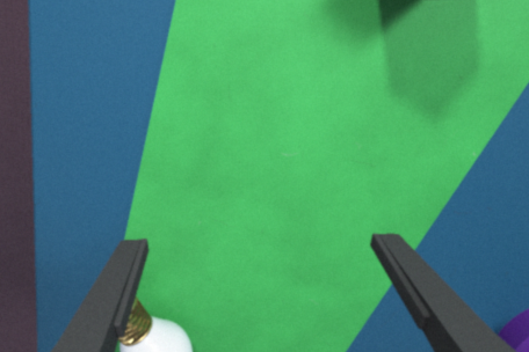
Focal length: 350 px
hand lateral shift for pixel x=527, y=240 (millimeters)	right 216
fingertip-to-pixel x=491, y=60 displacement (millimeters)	right 143, up 31 and forward 121
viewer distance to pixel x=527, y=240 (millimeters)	260
